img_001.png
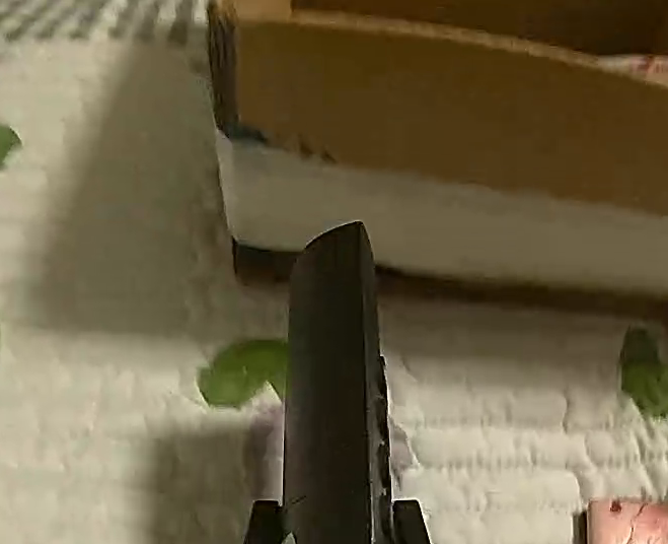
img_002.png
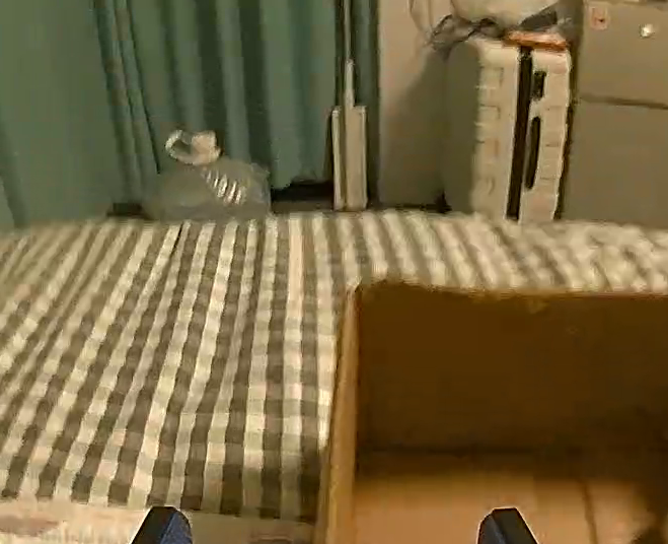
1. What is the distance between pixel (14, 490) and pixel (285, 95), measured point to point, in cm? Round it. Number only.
194
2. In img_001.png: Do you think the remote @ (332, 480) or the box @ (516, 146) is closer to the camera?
remote
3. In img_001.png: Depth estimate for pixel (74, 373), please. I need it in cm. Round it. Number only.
18
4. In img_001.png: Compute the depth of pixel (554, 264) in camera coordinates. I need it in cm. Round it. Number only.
20
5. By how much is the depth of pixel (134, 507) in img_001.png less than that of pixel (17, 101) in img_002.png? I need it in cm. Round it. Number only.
125
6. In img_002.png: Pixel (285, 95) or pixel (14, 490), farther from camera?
pixel (285, 95)
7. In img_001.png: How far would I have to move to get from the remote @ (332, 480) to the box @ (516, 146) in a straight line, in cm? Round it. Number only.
10
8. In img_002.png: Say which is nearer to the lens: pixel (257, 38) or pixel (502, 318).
pixel (502, 318)
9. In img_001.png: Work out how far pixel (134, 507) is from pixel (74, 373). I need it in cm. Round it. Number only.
5
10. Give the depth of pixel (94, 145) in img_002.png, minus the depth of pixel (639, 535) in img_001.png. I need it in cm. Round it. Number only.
174
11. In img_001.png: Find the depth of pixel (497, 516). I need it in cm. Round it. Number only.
17
